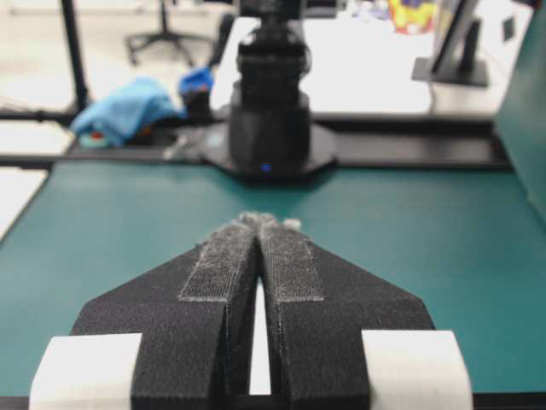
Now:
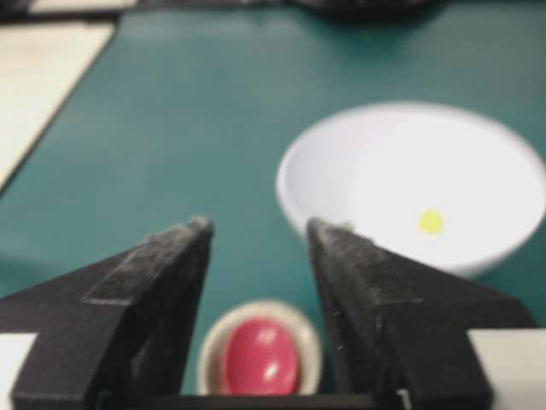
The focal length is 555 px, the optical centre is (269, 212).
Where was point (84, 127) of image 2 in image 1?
[16, 277]
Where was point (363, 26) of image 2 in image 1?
[266, 187]
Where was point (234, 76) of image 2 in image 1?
[155, 230]
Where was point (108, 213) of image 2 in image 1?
[38, 364]
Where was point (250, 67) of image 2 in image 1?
[169, 222]
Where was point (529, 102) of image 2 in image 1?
[393, 266]
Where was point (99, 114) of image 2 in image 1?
[31, 263]
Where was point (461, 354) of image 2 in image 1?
on the gripper
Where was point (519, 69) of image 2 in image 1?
[388, 235]
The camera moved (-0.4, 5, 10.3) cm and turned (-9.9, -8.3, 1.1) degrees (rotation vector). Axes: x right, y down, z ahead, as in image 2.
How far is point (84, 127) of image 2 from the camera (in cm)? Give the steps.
Match in image 1: (16, 277)
Lens distortion: small
With the camera's turn undone = (16, 277) rotated by (9.9, 8.3, -1.1) degrees = (109, 184)
Shift in y = 184 − 127 = 57 px
Pixels from centre = 184 − 212 = -28 px
Depth = (focal length × move down − pixels from centre × move ahead) / shift = (555 × 5 − (-28) × 10.3) / 57 = (2775 − (-288.4)) / 57 = 3063.4 / 57 = 53.7 cm
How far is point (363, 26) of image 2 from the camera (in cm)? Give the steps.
Match in image 1: (266, 187)
Lens distortion: small
With the camera's turn undone = (266, 187) rotated by (9.9, 8.3, -1.1) degrees = (347, 88)
Shift in y = 88 − 26 = 62 px
Pixels from centre = 88 − 212 = -124 px
Depth = (focal length × move down − pixels from centre × move ahead) / shift = (555 × 5 − (-124) × 10.3) / 62 = (2775 − (-1277.2)) / 62 = 4052.2 / 62 = 65.4 cm
